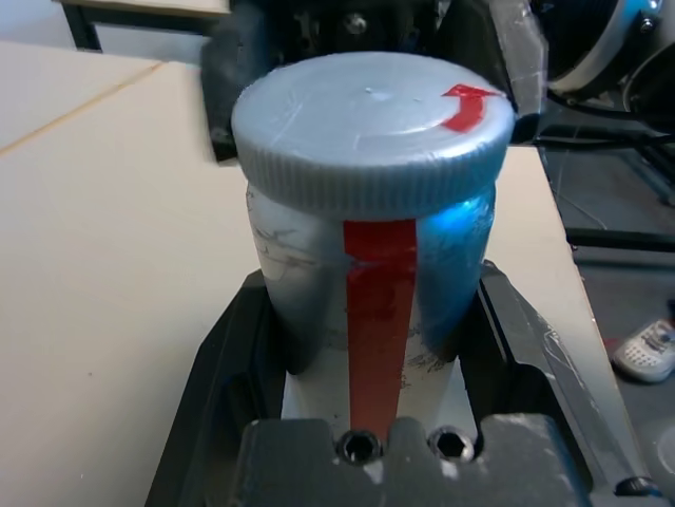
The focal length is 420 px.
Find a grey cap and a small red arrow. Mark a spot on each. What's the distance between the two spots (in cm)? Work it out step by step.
Grey cap: at (348, 136), depth ~ 6.7 cm
Small red arrow: at (471, 97), depth ~ 7.5 cm
Gap across the image ~ 2.4 cm
Depth gap = 7.5 - 6.7 = 0.8 cm
Straight-line distance = sqrt(gap across the image**2 + depth gap**2) = sqrt(2.4**2 + 0.8**2) = 2.5 cm
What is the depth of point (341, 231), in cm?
7.0
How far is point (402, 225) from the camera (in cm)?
6.9
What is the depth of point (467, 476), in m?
0.056
